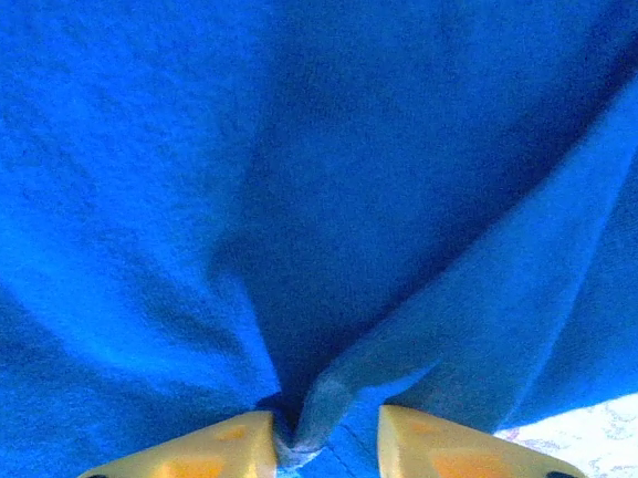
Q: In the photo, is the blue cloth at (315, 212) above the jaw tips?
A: yes
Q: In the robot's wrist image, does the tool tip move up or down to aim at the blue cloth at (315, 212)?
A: up
